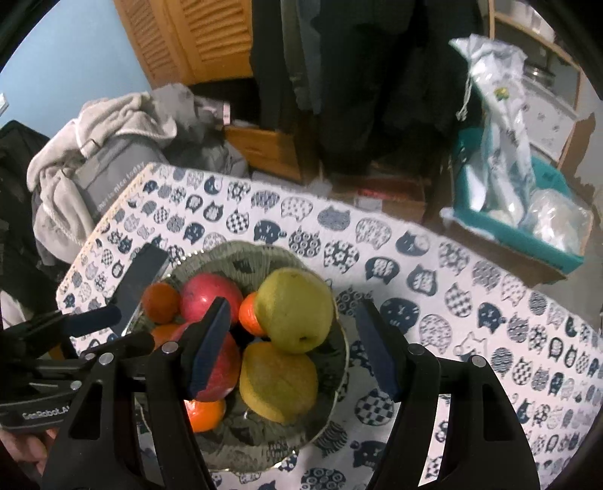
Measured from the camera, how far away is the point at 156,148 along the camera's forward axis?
18.86 inches

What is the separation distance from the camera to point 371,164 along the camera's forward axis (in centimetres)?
69.9

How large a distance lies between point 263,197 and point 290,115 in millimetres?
288

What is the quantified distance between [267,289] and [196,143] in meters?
0.733

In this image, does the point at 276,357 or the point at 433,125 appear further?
the point at 433,125

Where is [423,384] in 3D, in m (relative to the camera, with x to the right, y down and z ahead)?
(0.041, 0.044, 0.054)

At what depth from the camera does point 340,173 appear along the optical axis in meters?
0.711

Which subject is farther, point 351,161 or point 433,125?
point 351,161

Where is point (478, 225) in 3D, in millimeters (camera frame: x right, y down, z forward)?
(307, -30, 290)

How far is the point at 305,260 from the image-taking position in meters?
0.278

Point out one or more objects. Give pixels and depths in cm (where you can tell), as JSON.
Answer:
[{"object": "teal bin", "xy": [519, 218]}, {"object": "bowl", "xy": [263, 444]}, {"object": "tablecloth", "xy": [452, 300], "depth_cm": 19.9}]

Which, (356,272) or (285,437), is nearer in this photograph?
(285,437)

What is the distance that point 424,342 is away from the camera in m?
0.182

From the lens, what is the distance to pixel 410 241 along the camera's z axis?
24.3cm

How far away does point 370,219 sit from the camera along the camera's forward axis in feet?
0.896

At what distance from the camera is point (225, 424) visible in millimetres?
189

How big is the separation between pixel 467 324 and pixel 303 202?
0.255 meters

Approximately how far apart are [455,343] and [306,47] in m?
0.503
